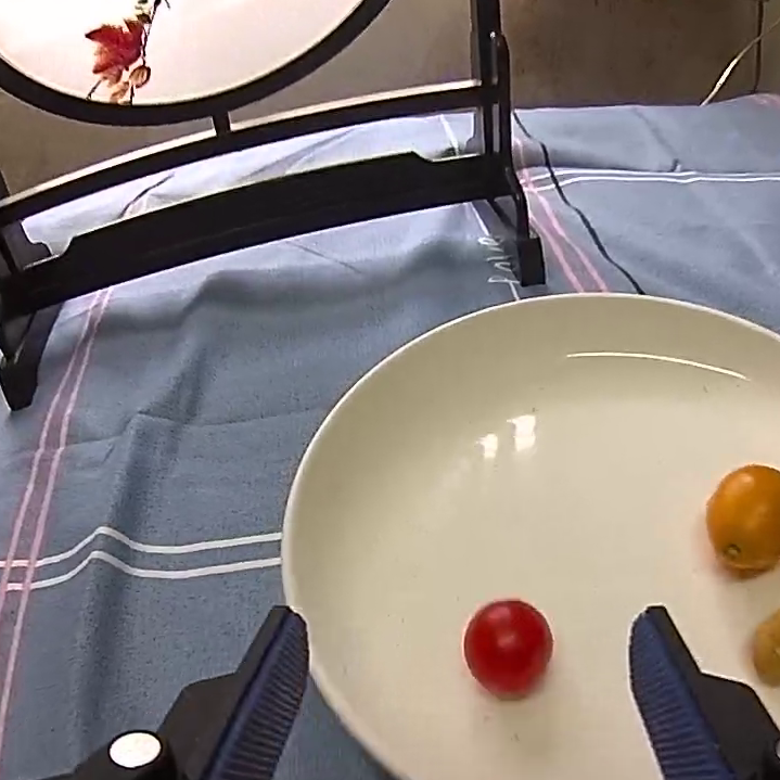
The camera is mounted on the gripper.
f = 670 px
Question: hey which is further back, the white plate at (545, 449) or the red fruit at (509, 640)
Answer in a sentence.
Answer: In this photo, of the white plate at (545, 449) and the red fruit at (509, 640), the more distant one is the white plate.

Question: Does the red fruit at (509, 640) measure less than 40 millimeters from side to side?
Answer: Yes

